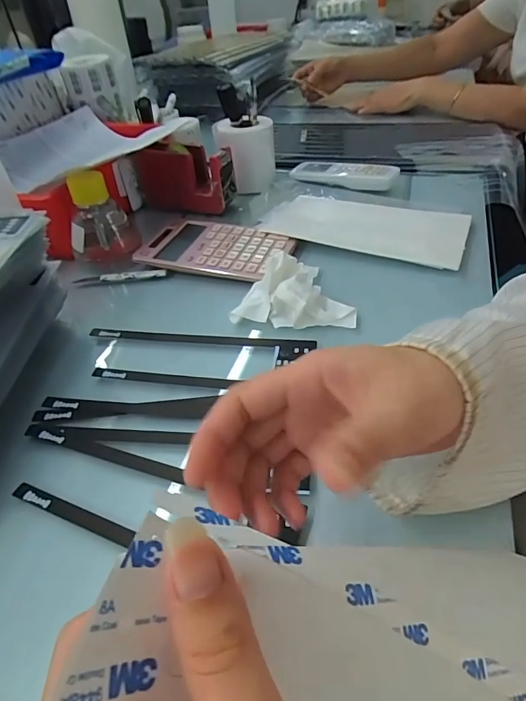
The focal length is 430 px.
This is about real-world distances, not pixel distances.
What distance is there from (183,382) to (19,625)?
0.633 feet

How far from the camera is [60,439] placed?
0.331m

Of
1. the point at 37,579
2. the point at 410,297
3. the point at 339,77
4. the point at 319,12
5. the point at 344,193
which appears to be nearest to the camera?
the point at 37,579

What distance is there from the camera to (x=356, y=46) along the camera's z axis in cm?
141.9

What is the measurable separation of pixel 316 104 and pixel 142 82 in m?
0.412

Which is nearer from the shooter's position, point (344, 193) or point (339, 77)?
point (344, 193)

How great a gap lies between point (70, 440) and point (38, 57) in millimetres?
603

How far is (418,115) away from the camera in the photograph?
0.852 meters

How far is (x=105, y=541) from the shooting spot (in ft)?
0.884

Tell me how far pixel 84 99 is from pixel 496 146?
0.668 metres

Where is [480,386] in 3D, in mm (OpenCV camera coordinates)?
(96, 16, 189)

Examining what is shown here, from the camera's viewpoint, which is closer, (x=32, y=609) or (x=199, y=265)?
(x=32, y=609)

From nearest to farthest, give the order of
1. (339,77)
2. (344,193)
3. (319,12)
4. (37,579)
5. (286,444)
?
1. (286,444)
2. (37,579)
3. (344,193)
4. (339,77)
5. (319,12)

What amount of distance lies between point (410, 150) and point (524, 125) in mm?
279

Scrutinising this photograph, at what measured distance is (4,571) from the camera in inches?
10.27

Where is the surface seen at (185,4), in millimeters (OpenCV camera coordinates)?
(-355, -1584, 1967)

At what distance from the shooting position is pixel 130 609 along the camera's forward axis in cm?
11.2

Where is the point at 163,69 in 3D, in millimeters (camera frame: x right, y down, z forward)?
(-225, -637, 975)

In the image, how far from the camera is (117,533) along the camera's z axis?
27.3 centimetres

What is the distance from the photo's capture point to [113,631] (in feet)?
0.351

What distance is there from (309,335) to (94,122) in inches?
22.48

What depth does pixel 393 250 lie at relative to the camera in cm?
47.5
